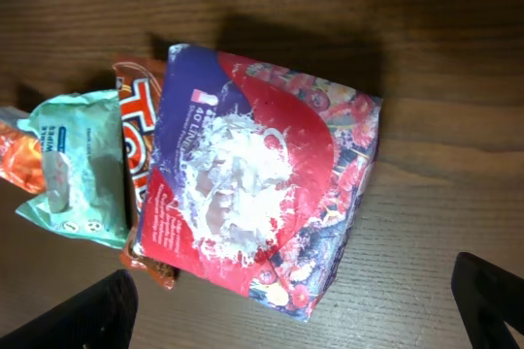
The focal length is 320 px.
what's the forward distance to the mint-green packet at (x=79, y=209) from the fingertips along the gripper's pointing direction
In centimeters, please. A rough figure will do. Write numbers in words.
twelve centimetres
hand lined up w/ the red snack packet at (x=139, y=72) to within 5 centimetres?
no
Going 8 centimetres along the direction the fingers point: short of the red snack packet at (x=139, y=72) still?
yes
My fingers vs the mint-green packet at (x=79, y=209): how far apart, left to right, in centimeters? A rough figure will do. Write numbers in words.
fifteen centimetres to the left
